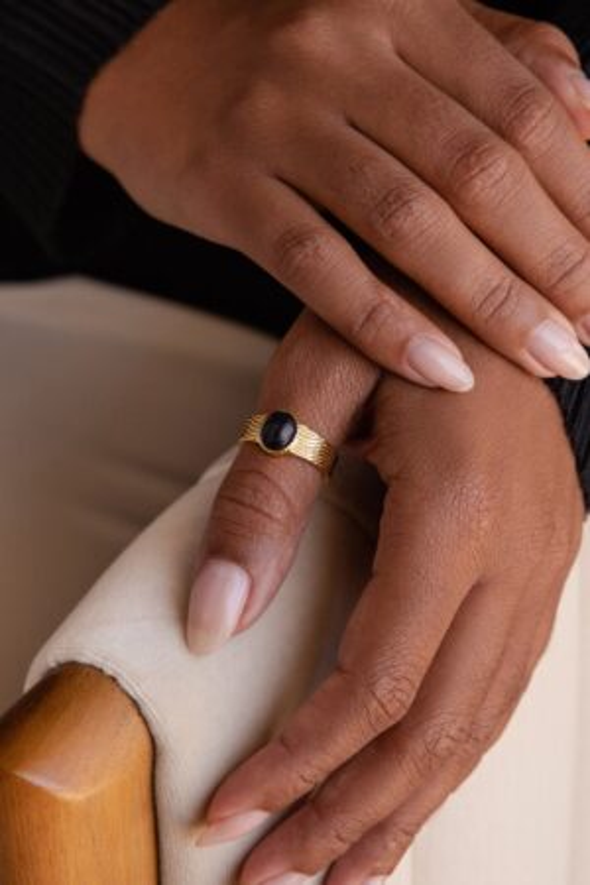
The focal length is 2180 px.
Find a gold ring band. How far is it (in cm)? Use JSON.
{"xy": [290, 439], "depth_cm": 45.3}
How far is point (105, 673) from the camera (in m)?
0.417
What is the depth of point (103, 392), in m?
0.614
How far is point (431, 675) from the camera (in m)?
0.440
